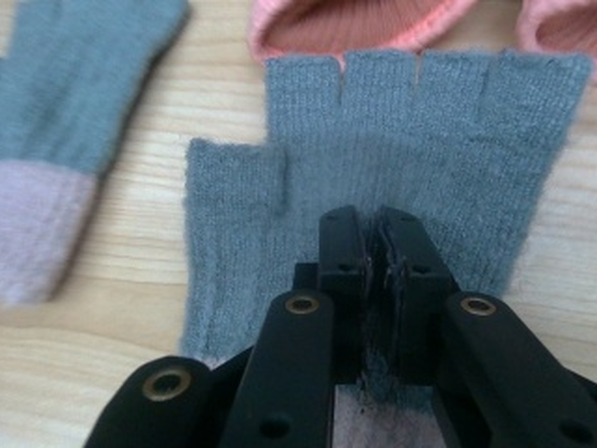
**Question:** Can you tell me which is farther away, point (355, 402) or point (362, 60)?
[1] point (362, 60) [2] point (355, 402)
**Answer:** 1

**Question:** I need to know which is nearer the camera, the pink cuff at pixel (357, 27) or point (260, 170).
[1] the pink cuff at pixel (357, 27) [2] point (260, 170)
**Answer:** 2

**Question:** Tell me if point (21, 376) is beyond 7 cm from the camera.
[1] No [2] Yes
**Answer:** 2

